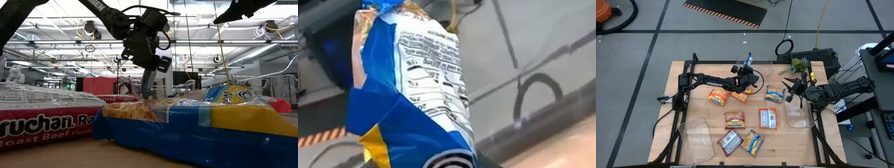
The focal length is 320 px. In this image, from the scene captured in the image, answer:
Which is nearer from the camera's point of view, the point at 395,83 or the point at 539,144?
the point at 395,83

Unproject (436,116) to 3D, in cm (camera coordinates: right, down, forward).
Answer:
(-0.3, 0.9, 8.4)

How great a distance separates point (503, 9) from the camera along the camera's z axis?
8.246ft

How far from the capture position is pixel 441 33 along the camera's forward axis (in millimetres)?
115

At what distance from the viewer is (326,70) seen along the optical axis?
2149 mm

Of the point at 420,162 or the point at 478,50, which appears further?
the point at 478,50

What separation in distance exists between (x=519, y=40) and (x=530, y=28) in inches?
6.19

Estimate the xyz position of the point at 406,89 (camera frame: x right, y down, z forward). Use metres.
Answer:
(-0.011, 0.002, 0.087)

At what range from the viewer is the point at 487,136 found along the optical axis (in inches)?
11.52

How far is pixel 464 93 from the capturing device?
10.1 centimetres

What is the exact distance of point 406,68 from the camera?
0.094 metres

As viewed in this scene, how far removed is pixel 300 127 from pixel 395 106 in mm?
2154

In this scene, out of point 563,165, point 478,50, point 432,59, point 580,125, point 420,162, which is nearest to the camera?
point 420,162

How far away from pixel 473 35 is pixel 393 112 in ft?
7.491

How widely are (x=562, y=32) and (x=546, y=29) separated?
105mm

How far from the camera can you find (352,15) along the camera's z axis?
2.058 m

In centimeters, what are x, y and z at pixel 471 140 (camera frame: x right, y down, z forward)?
(0.6, 1.5, 8.7)

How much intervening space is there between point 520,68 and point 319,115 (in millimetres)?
1304

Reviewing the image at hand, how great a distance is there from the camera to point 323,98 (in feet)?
7.224

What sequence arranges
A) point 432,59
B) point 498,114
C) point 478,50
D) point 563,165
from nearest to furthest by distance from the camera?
point 432,59
point 563,165
point 498,114
point 478,50

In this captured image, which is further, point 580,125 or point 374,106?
point 580,125

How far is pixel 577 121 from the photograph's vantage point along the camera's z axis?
0.298 meters
